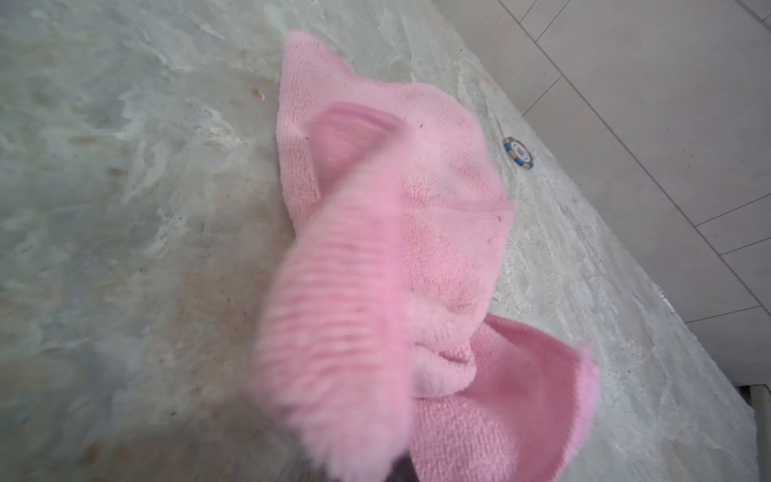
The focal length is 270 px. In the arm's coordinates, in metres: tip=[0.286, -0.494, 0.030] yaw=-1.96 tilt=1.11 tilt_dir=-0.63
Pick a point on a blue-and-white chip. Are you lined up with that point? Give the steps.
Blue-and-white chip: at (518, 152)
Spot straight below the gripper: (356, 409)
Gap right in the image: about 0.178 m
Gap up in the image: about 0.237 m
Image right, in the arm's axes = (cos(yaw), sin(yaw)) = (cos(-1.96), sin(-1.96)) = (-0.379, -0.925)
Image up, in the arm's axes = (-sin(yaw), cos(yaw)) = (0.925, -0.379)
Move = gap right * image right + gap up * image up = 0.178 * (-0.379, -0.925) + 0.237 * (0.925, -0.379) = (0.152, -0.254) m
Target = tip + move = (0.286, -0.494) + (0.152, -0.254) = (0.438, -0.748) m
Length of the move = sqrt(0.152^2 + (-0.254)^2) = 0.296 m
Lined up (within 0.02 m)? 0.296 >= 0.02, so no
